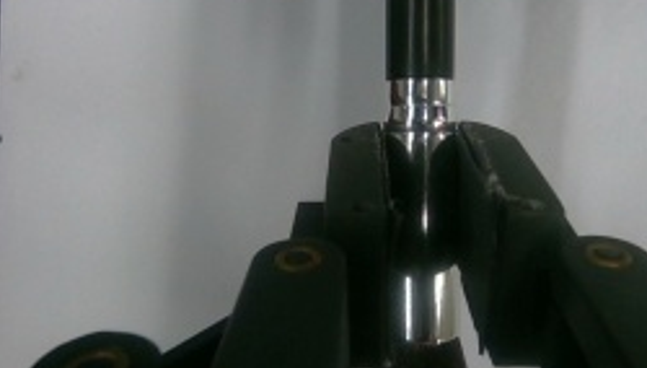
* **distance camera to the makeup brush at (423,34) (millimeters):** 82
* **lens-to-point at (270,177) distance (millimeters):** 160
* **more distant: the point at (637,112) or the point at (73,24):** point at (73,24)
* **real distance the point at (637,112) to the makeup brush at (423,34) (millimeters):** 89
